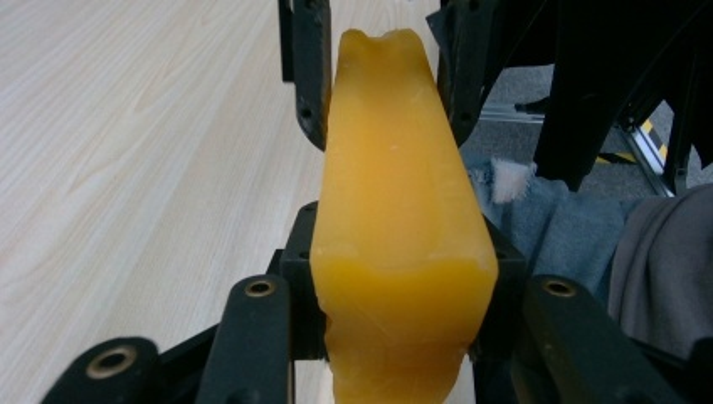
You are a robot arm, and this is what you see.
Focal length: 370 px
Query: Find the real distance, not the image one, between the spot at <219, 236> and the spot at <387, 211>.
Result: About 18.1 cm, straight-line.
Query: Find the real distance, not the image one, between the spot at <234, 305> and the orange block at pixel <396, 219>.
Result: About 3.3 cm, straight-line.
Query: Find the real distance, not the image one, between the spot at <681, 234> and the spot at <27, 281>.
Result: About 36.9 cm, straight-line.
Query: Find the real distance, not the image one, between the spot at <116, 281> and the spot at <609, 361>.
Result: About 22.7 cm, straight-line.
Query: Which one is closer up, the spot at <387, 211> or the spot at <116, 281>?
Result: Looks like the spot at <387, 211>.
